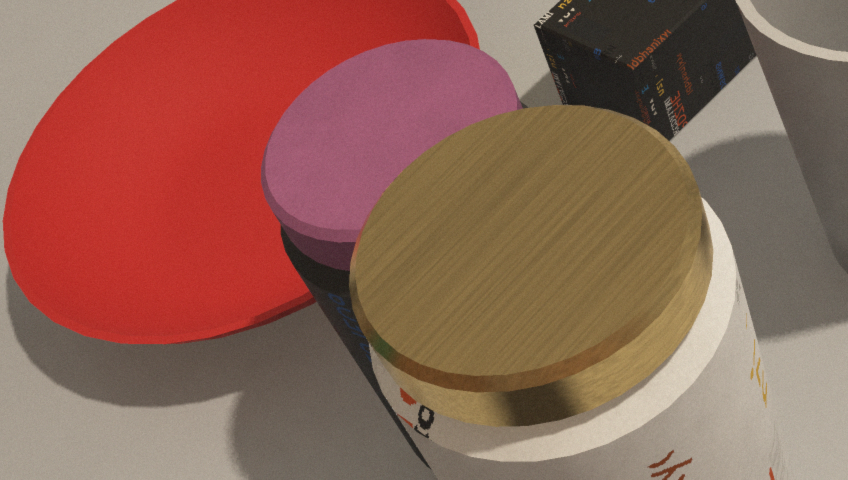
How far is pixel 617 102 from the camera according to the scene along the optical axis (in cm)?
44.5

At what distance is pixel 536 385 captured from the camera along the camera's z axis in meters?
0.229

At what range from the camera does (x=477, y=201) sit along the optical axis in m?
0.257

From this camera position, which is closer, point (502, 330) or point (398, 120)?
point (502, 330)

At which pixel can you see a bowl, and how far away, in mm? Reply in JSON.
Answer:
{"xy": [180, 166], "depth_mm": 521}

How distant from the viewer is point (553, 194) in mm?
252

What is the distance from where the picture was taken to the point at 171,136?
0.529 m

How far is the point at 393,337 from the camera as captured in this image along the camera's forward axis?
243 mm

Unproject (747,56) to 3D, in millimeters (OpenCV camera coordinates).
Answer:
(107, -61, 459)

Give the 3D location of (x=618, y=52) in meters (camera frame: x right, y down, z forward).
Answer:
(0.060, -0.058, 0.428)

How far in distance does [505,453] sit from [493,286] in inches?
1.16

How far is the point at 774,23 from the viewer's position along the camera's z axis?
0.358 metres

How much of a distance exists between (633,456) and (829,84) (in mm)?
118

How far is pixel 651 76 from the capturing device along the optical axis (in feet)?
1.410

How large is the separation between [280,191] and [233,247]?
163 mm

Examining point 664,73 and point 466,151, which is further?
point 664,73

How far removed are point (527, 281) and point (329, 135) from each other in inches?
4.07

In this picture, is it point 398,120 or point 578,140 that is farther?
point 398,120
